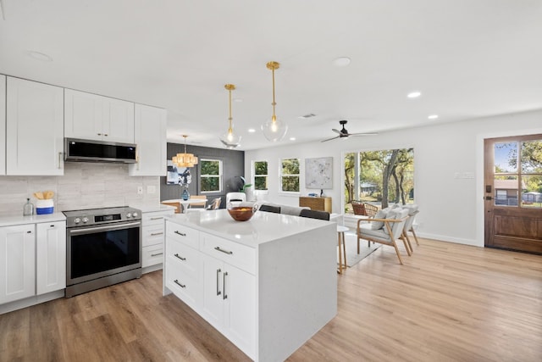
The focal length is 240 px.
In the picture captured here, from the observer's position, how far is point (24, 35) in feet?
6.26

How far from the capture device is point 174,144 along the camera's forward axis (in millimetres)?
7539

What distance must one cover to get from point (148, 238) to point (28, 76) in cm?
226

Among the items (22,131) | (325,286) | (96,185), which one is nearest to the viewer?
(325,286)

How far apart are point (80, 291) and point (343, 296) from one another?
2999 mm

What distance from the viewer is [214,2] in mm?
1561

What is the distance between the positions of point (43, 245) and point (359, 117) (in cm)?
478

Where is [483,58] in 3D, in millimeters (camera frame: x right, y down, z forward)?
(1977, -1144, 2275)

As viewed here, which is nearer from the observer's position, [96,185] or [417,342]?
[417,342]

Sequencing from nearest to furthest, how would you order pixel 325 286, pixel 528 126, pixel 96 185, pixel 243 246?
pixel 243 246 → pixel 325 286 → pixel 96 185 → pixel 528 126

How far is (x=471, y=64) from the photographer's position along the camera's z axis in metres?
2.41

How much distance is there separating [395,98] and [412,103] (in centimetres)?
40

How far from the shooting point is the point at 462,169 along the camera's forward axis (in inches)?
190

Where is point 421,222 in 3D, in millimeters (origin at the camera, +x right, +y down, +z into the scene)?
(3323, 917, 5398)

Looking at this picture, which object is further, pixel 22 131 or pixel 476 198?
pixel 476 198

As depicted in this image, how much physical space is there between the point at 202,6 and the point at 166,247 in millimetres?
2241

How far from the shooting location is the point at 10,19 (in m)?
1.73

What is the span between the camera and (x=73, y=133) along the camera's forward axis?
9.97 feet

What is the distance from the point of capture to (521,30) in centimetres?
186

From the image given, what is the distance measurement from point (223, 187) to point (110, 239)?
595 centimetres

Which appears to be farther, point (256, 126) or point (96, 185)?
point (256, 126)

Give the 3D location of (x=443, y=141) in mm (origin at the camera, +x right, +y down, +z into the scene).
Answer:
(3570, -825, 5059)

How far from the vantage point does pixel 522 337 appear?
79.7 inches
